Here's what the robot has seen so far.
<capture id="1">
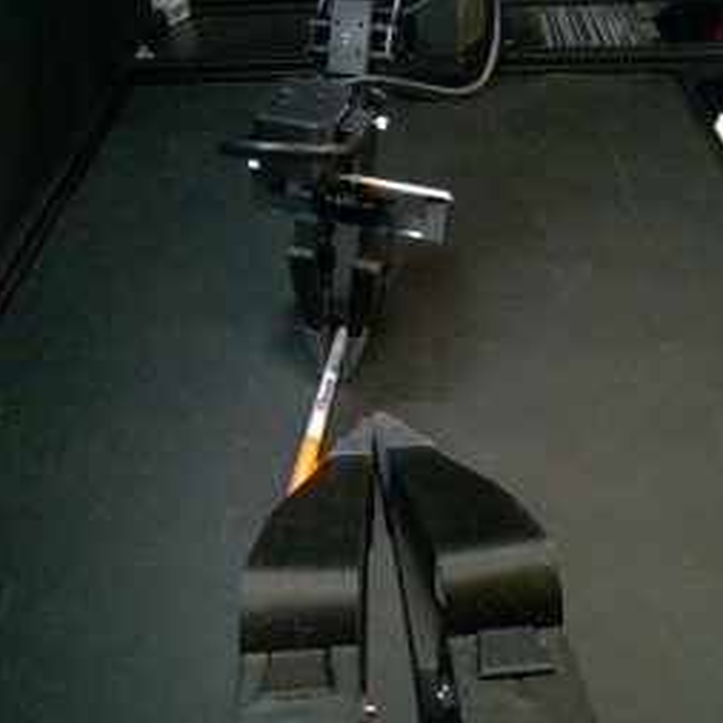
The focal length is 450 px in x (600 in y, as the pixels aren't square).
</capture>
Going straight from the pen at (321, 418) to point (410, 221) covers 12.7 cm.
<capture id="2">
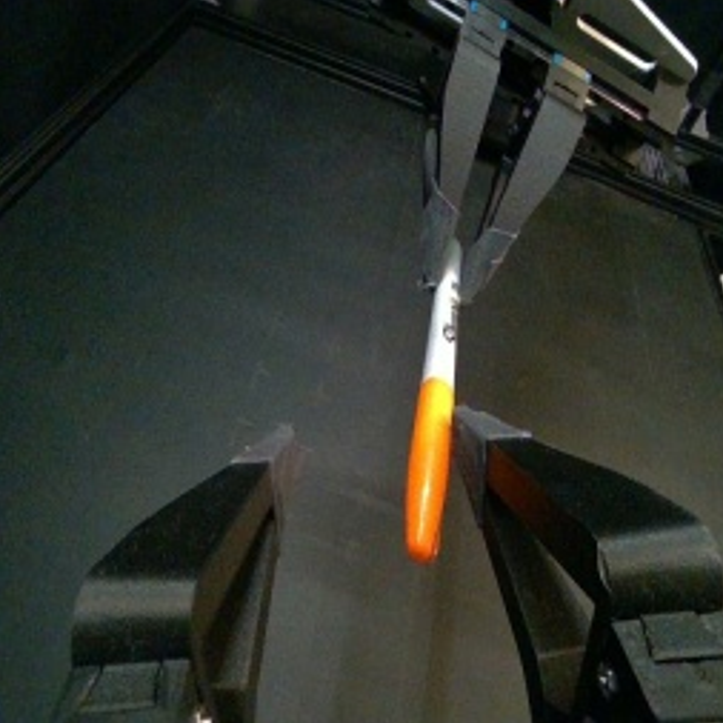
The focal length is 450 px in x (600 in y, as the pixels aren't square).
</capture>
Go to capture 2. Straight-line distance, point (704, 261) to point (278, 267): 53.3 cm.
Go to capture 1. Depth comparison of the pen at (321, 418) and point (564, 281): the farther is point (564, 281).
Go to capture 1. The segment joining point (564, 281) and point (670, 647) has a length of 23.4 cm.
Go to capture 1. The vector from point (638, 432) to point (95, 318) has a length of 47.4 cm.
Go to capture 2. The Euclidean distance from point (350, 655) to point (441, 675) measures 6.0 cm.
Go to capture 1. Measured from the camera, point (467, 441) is 33.8 cm away.
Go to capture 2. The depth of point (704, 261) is 56.3 cm.
